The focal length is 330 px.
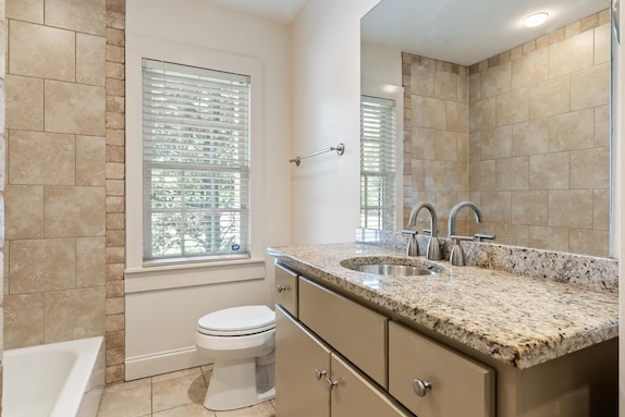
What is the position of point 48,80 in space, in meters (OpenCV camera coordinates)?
(-1.57, -0.76, 1.92)

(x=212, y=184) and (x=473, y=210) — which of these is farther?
(x=212, y=184)

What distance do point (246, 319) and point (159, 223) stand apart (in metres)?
0.92

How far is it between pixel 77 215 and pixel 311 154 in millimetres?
1540

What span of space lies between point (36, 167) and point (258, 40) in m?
1.74

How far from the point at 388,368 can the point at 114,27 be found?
2487mm

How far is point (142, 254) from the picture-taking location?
2.17 m

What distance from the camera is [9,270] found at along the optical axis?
184 cm

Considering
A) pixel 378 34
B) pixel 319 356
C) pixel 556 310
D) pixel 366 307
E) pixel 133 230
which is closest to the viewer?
pixel 556 310

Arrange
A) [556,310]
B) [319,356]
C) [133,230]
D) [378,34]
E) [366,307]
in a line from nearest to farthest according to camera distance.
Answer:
[556,310] < [366,307] < [319,356] < [378,34] < [133,230]

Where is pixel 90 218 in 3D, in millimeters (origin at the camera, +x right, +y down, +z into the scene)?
(-1395, 62, 2032)

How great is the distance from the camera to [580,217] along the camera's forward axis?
939 millimetres

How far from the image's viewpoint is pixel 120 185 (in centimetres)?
211

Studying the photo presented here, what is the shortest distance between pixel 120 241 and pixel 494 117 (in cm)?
218

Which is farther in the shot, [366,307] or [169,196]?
[169,196]

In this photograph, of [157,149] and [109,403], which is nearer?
[109,403]

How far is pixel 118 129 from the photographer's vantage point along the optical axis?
2099mm

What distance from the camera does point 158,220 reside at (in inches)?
88.6

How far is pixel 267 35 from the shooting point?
102 inches

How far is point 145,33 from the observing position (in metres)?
2.17

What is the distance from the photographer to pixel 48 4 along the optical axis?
1.92m

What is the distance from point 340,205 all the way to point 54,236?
68.2 inches

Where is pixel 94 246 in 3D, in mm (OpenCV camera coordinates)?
(-1384, 241, 2045)
